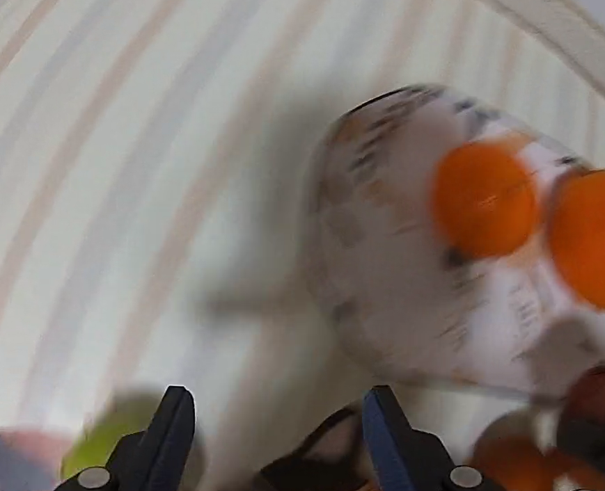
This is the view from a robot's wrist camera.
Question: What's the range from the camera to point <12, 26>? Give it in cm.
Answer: About 21.1 cm

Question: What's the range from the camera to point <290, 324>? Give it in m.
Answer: About 0.223 m

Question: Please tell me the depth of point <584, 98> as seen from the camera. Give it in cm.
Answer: About 31.0 cm

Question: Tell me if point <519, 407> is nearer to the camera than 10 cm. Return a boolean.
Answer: False

